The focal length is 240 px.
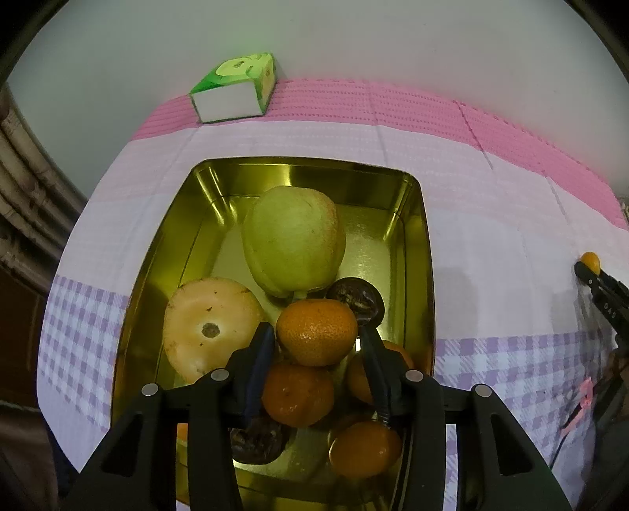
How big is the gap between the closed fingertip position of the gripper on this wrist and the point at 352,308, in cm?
2.6

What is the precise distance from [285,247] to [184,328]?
7.0 centimetres

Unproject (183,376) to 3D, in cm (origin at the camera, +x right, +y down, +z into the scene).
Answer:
(-7.0, 5.9, 10.5)

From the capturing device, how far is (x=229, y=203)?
0.203 m

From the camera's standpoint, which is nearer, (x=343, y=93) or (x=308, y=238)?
(x=308, y=238)

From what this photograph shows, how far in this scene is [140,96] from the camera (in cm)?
31.5

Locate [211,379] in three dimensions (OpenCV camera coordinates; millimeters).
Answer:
(-36, 40, 73)

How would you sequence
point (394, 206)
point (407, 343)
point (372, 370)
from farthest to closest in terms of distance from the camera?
point (394, 206)
point (407, 343)
point (372, 370)

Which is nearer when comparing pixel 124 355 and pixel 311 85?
pixel 124 355

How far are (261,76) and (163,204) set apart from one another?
20.3 cm

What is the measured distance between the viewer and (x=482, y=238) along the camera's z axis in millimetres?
187

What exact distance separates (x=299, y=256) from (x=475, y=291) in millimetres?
148

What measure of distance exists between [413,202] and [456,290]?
7.7 centimetres

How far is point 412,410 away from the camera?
61 mm

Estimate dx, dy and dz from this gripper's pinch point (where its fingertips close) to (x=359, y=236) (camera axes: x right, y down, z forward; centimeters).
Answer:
(3.6, -5.8, 5.7)

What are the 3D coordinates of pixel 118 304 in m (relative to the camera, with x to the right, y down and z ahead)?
(-0.181, 0.035, 0.165)

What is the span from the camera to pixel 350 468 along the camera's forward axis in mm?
95

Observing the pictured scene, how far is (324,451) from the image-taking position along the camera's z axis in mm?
121

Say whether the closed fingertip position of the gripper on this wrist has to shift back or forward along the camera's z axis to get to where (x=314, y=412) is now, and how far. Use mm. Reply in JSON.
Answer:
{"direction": "back", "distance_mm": 19}

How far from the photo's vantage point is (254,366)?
8.3 cm

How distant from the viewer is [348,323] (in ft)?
0.377

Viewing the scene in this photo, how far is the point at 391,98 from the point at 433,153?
0.452 ft

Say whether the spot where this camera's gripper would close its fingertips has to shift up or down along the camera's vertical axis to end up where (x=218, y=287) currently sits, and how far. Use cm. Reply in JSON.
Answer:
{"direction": "up", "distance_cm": 2.3}

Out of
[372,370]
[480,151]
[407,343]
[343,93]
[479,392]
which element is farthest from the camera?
[343,93]

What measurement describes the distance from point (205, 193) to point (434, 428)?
21.8cm

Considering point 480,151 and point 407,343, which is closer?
point 407,343

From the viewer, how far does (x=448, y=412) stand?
61mm
